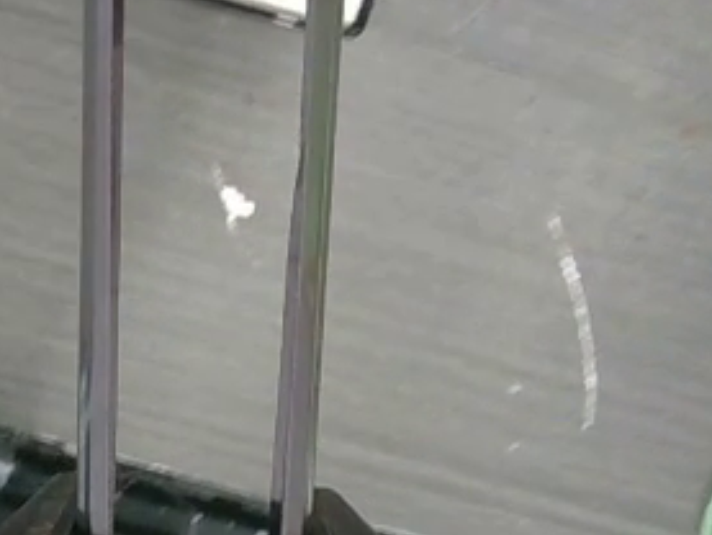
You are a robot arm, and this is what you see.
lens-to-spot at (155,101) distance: 0.29 meters
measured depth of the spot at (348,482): 0.35 meters
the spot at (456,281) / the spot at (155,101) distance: 0.11 meters
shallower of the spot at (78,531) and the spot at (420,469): The spot at (78,531)
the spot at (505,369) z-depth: 0.34 meters
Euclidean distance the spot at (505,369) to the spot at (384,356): 0.04 meters
